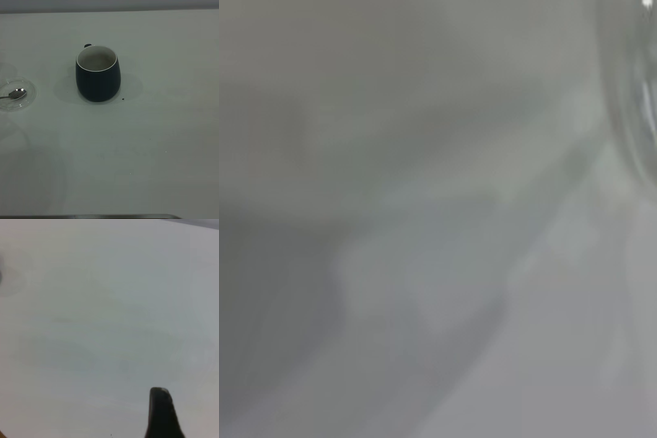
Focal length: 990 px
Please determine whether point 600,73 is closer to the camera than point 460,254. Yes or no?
no

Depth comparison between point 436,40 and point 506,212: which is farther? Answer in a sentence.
Of point 436,40 and point 506,212, the one sitting further away is point 506,212.

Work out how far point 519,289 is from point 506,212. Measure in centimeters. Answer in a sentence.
Taking depth into account, point 519,289 and point 506,212 are 1.5 cm apart.

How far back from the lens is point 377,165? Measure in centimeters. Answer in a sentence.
Point 377,165 sits 13.1 cm from the camera.

